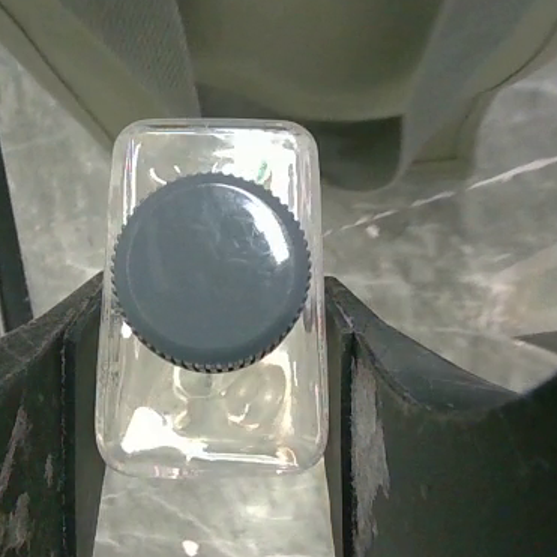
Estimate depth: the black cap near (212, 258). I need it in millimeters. 104 mm
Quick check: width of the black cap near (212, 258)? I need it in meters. 0.035 m
